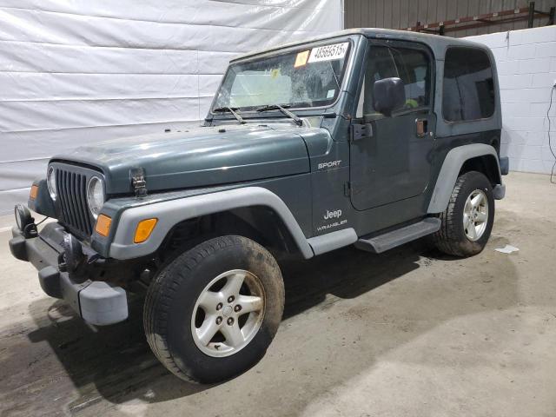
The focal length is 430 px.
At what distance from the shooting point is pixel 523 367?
2.37 metres

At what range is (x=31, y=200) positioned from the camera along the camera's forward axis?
9.65 feet

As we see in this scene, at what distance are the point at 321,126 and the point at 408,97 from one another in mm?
873

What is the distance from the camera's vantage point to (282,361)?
249 centimetres

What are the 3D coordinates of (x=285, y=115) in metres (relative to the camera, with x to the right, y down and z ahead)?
(0.05, -0.64, 2.98)

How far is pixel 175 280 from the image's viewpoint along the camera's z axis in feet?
6.81

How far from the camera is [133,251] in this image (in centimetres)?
194

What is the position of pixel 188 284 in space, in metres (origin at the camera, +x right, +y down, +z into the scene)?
(-0.43, 0.37, 2.09)

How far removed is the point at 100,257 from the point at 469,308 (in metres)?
2.44

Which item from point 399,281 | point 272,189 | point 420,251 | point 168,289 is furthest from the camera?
point 420,251

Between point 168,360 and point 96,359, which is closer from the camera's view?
point 168,360

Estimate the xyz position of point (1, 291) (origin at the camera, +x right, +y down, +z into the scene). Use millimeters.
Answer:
(-2316, 694, 3629)

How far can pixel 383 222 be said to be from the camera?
3195mm

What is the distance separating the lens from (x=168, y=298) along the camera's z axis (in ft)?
6.75

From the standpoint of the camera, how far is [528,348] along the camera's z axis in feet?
8.32

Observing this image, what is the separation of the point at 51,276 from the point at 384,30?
8.56 feet

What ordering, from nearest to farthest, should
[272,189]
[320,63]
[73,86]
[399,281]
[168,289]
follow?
[168,289] < [272,189] < [320,63] < [399,281] < [73,86]

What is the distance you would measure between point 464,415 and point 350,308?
1.16 metres

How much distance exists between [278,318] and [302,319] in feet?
1.71

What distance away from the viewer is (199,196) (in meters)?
2.16

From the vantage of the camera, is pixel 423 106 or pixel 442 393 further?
pixel 423 106

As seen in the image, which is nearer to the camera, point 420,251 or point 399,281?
point 399,281

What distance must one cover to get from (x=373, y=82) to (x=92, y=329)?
255 centimetres
